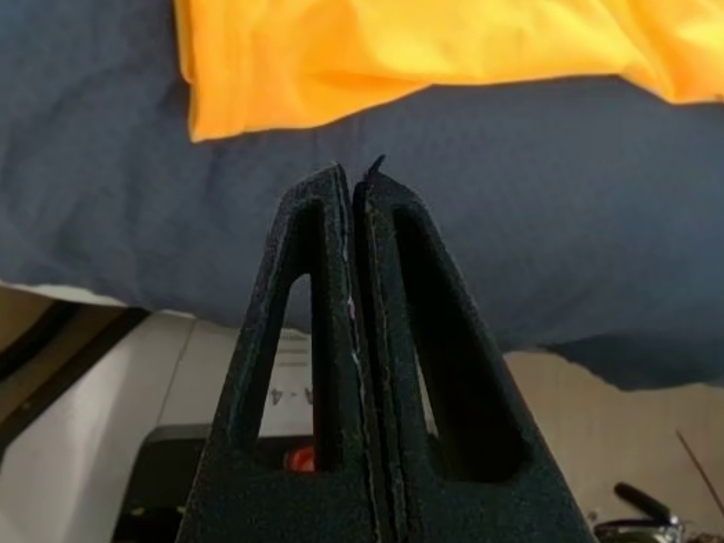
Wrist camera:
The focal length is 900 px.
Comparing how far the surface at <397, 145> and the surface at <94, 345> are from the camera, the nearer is the surface at <397, 145>.
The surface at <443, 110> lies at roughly 381 millimeters from the camera.
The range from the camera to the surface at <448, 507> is 83 millimeters.
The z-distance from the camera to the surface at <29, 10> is 290 millimeters.
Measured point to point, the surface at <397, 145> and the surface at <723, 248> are 206 millimeters apart.
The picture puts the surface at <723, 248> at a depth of 485 millimeters.
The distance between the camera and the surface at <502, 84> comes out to 391 millimeters.
